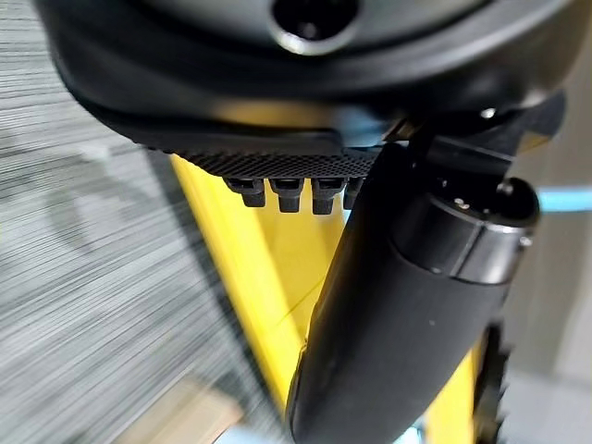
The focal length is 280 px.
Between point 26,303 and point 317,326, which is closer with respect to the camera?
point 317,326

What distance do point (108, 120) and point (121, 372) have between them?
0.727 metres

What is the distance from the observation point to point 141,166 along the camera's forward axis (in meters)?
0.637

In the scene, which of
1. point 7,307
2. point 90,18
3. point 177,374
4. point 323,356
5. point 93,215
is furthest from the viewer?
point 177,374

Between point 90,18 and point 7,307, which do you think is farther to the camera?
point 7,307

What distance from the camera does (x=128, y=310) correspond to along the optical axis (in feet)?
2.007

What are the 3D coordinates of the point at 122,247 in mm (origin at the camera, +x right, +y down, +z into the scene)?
(-405, 31, 606)

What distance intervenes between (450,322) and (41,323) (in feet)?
2.268

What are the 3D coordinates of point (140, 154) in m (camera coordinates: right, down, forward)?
(-0.384, -0.179, 0.635)

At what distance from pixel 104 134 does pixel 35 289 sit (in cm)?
32.4

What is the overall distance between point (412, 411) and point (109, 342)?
2.272 ft

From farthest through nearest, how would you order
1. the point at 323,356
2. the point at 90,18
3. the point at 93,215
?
the point at 93,215, the point at 323,356, the point at 90,18

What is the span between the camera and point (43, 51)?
1.663 ft

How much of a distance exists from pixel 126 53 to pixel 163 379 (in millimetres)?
792

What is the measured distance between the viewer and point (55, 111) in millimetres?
520

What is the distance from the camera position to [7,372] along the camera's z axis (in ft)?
1.515

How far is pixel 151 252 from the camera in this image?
0.651 meters

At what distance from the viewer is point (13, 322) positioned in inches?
18.54

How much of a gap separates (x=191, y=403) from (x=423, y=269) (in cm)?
75.2

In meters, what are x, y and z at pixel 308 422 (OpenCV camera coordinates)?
(-0.001, 0.067, 0.099)

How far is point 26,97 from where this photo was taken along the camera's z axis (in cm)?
48.7

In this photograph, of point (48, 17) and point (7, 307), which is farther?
point (7, 307)

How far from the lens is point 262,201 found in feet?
0.594
